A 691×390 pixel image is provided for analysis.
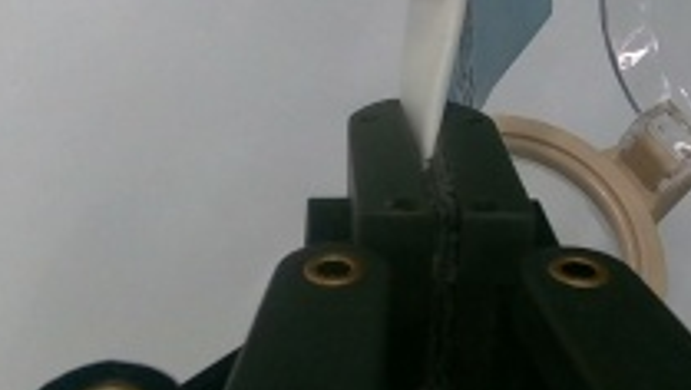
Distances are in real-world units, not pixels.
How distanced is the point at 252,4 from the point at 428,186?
252 mm

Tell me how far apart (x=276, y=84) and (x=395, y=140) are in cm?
20.6

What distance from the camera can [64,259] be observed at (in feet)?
0.931

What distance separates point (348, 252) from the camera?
84mm

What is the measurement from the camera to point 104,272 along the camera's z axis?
0.280m

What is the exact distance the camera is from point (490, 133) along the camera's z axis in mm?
115

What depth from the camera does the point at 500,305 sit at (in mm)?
88

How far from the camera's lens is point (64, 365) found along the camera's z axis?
0.876ft

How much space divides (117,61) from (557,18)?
0.643 ft

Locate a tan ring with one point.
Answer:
(603, 193)

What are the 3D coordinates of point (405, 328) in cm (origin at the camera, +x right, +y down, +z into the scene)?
(0.7, 1.7, 9.0)

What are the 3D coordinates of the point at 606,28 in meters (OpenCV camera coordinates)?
(0.061, -0.039, 0.165)

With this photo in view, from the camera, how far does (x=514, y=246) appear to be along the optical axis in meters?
0.088

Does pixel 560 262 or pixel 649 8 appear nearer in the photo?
pixel 560 262

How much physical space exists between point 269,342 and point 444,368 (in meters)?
0.031

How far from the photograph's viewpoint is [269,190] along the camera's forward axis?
0.953 ft

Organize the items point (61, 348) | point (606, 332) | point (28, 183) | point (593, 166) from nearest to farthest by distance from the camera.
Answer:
point (606, 332), point (593, 166), point (61, 348), point (28, 183)
